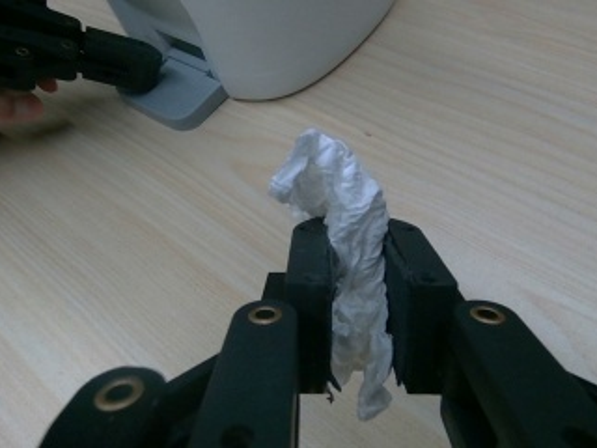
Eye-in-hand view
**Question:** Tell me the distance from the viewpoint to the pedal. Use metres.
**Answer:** 0.249

